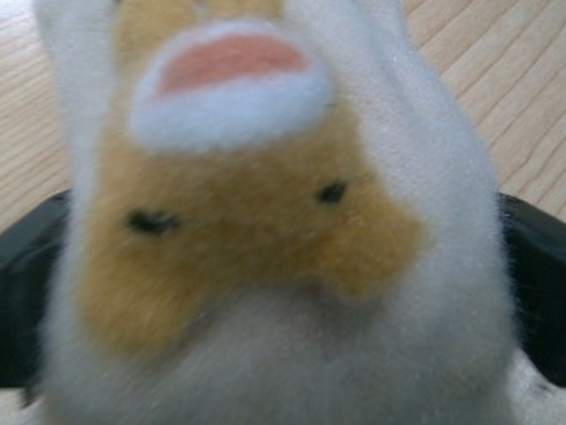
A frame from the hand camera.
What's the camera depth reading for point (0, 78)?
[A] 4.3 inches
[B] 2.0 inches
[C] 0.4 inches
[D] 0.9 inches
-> A
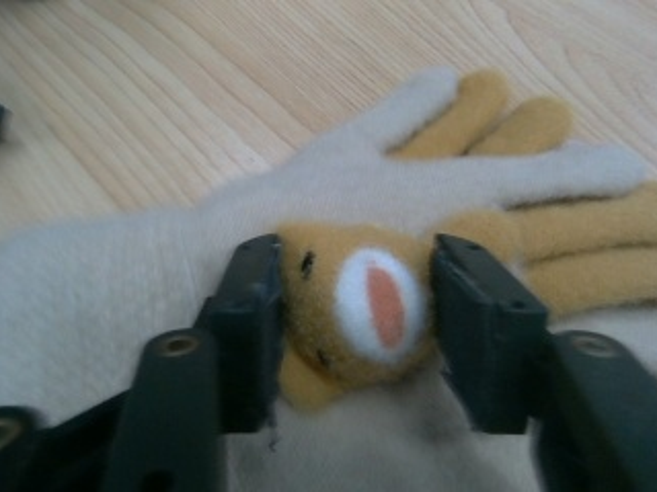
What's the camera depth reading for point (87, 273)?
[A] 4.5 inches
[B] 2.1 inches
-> A
